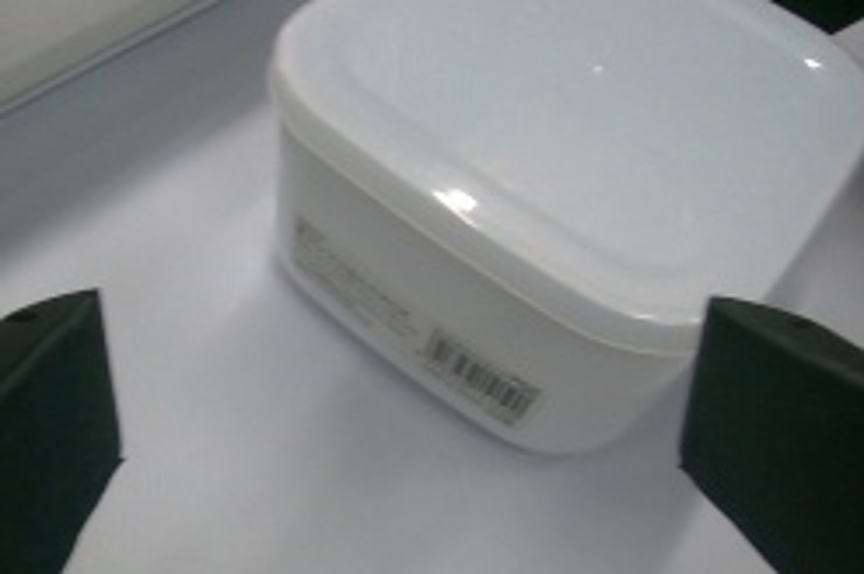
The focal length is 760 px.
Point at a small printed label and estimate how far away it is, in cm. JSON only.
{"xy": [487, 383], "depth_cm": 17.2}
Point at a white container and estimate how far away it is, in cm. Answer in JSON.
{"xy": [578, 131], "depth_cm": 16.3}
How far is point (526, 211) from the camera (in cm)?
14.4
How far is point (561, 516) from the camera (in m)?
0.179
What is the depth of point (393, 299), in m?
0.173
